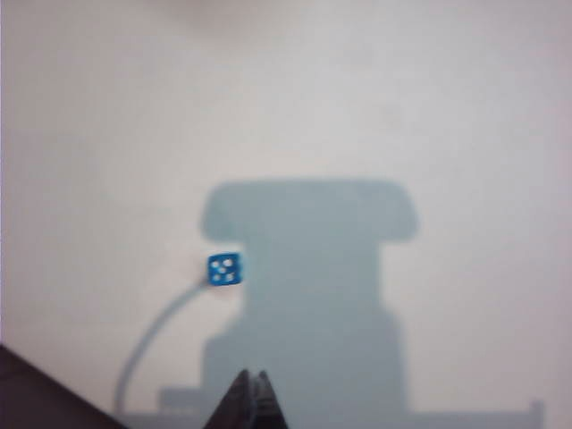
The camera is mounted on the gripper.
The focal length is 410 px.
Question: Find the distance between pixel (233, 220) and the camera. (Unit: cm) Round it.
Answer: 16 centimetres

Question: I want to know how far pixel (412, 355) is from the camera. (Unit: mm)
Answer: 160 millimetres

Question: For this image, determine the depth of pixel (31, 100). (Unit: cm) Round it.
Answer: 17 centimetres

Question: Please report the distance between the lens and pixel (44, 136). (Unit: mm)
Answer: 164 millimetres

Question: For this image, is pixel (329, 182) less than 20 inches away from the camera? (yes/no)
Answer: yes

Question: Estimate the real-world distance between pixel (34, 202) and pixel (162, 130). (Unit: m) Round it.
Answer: 0.06 metres

